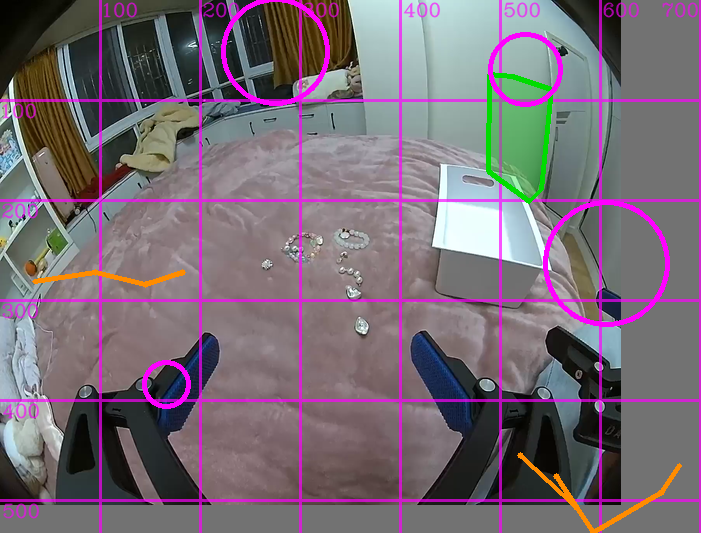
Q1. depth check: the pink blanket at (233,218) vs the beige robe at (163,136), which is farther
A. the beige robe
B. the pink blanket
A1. A

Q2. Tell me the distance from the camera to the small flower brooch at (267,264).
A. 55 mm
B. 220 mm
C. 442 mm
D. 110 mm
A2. C

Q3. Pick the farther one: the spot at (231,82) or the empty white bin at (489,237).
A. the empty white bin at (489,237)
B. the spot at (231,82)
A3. B

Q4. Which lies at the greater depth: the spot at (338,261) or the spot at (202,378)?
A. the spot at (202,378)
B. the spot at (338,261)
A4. B

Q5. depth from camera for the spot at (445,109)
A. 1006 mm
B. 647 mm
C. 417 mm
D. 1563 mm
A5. A

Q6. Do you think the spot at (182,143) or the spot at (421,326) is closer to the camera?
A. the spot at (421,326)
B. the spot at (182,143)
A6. A

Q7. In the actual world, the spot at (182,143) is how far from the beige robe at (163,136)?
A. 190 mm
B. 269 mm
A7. A

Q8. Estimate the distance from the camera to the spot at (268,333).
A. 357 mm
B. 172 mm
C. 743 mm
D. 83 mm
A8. A

